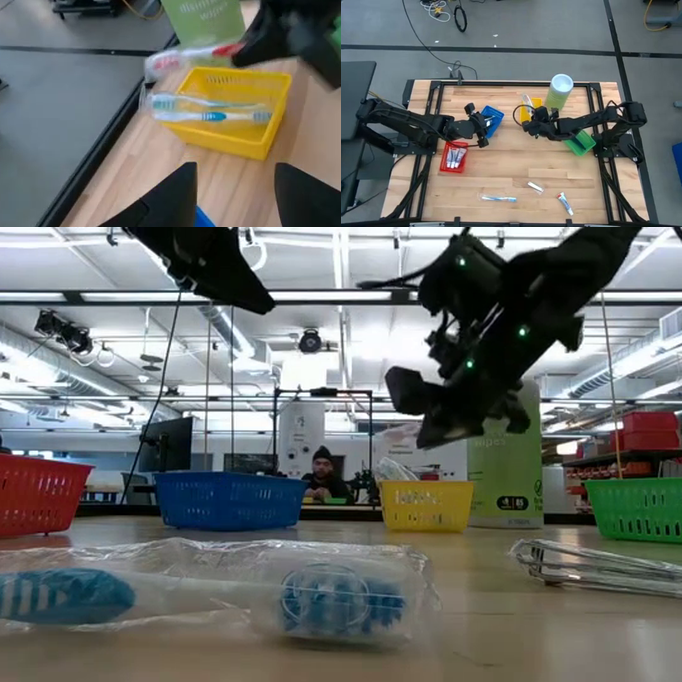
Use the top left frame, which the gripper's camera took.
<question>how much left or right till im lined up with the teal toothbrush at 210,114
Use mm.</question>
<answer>Left by 11 mm</answer>
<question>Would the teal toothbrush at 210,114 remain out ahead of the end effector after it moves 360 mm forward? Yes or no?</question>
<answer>No</answer>
